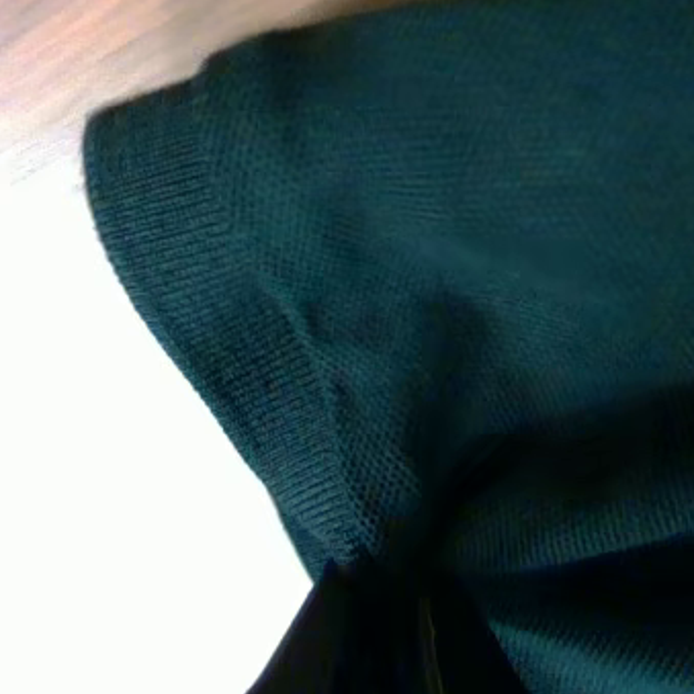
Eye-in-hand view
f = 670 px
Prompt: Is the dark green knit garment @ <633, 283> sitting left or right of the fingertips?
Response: right

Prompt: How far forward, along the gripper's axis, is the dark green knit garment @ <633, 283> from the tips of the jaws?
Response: 17 millimetres

